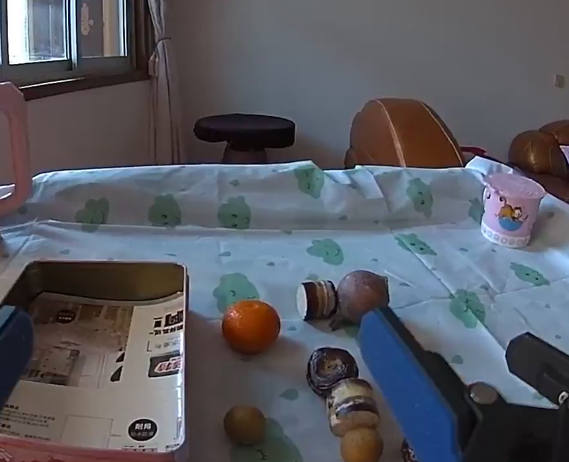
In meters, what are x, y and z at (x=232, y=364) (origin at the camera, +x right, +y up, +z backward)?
(-0.037, -0.104, -0.295)

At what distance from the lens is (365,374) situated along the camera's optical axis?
29.5 centimetres

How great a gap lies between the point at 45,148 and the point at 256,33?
161.7 cm

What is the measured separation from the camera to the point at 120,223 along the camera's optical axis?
1.582ft

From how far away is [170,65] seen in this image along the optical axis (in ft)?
7.379

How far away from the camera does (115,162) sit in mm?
2024

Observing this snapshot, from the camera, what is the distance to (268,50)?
8.016 feet

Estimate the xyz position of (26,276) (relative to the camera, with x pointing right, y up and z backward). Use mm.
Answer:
(-228, -46, -300)

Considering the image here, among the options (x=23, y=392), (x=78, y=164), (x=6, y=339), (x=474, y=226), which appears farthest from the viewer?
(x=78, y=164)

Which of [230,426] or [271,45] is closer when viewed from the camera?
[230,426]

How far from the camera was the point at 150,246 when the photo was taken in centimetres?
44.2

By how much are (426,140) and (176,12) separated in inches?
75.95

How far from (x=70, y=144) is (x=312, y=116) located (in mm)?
1588

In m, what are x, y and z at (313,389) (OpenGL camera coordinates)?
(0.025, -0.113, -0.269)

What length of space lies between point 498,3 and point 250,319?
2.901m

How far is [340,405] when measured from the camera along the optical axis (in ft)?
0.771

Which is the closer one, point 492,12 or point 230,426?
point 230,426

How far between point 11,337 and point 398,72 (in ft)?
8.907

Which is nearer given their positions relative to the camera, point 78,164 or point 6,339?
point 6,339

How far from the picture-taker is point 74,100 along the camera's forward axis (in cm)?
157.0

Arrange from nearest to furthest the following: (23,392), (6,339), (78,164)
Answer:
(6,339)
(23,392)
(78,164)

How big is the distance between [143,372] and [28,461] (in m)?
0.121

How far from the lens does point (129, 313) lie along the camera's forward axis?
0.331m
